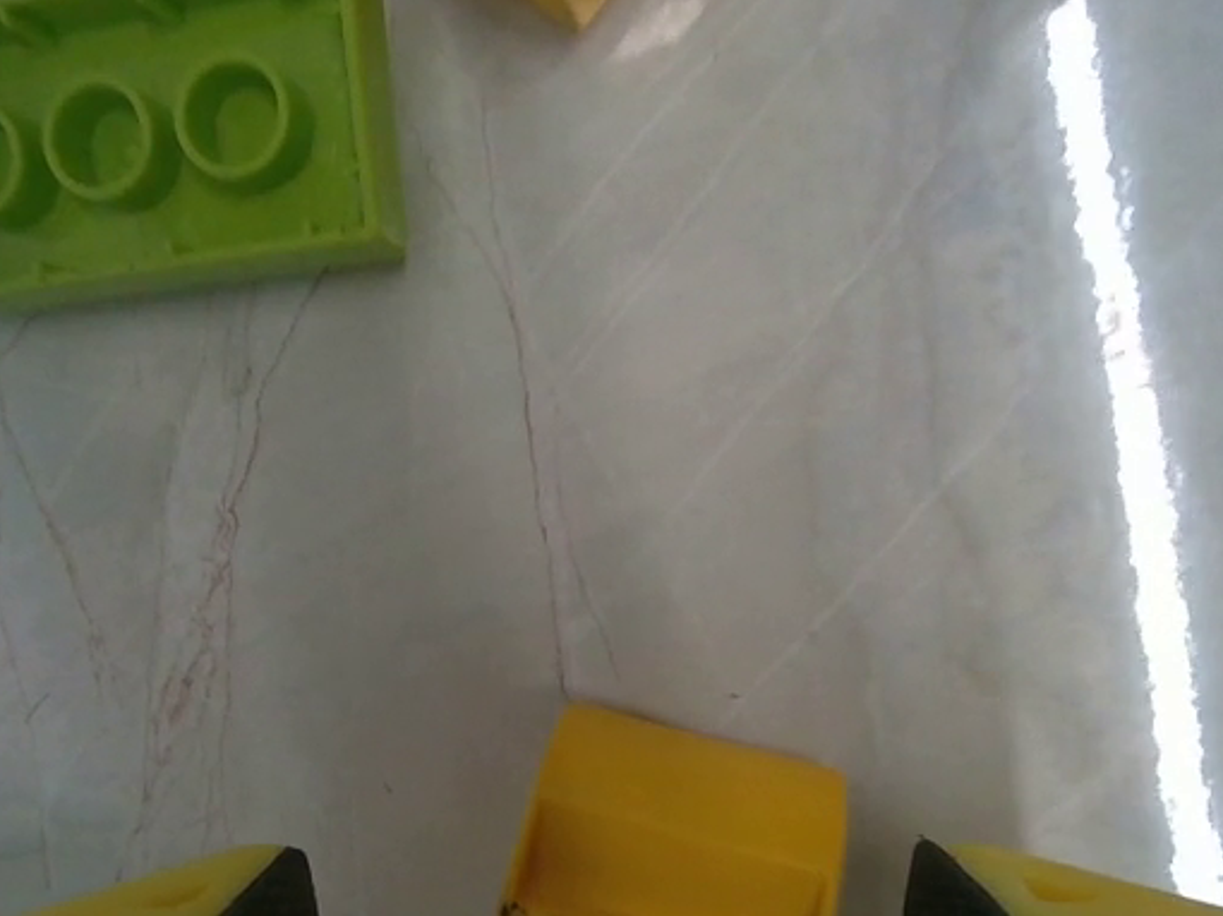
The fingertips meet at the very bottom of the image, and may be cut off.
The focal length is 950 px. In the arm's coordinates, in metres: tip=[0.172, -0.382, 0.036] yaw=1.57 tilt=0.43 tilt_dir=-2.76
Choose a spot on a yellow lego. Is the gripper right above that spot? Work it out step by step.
Yellow lego: pixel (653, 910)
Going straight down, the gripper lands at: (610, 896)
Error right in the picture ≈ 0.005 m
Error up in the picture ≈ -0.001 m
Picture right, in the arm's axes = (cos(yaw), sin(yaw)) = (cos(1.57), sin(1.57)) = (0.001, 1.000)
Picture up, in the arm's axes = (-sin(yaw), cos(yaw)) = (-1.000, 0.001)
Move = error right * picture right + error up * picture up = 0.005 * (0.001, 1.000) + (-0.001) * (-1.000, 0.001) = (0.001, 0.005) m
New position = tip + move = (0.172, -0.382) + (0.001, 0.005) = (0.173, -0.377) m
Distance to move = sqrt(0.001^2 + 0.005^2) = 0.005 m
Lined up (within 0.02 m)? 0.005 < 0.02, so yes
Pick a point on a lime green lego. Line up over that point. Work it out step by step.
Lime green lego: pixel (125, 135)
Going straight down, the gripper lands at: (610, 896)
Error right in the picture ≈ -0.056 m
Error up in the picture ≈ 0.081 m
Picture right, in the arm's axes = (cos(yaw), sin(yaw)) = (cos(1.57), sin(1.57)) = (0.001, 1.000)
Picture up, in the arm's axes = (-sin(yaw), cos(yaw)) = (-1.000, 0.001)
Move = error right * picture right + error up * picture up = -0.056 * (0.001, 1.000) + 0.081 * (-1.000, 0.001) = (-0.081, -0.056) m
New position = tip + move = (0.172, -0.382) + (-0.081, -0.056) = (0.091, -0.438) m
Distance to move = sqrt((-0.081)^2 + (-0.056)^2) = 0.098 m
Lined up to begin with (within 0.02 m)? 0.098 >= 0.02, so no
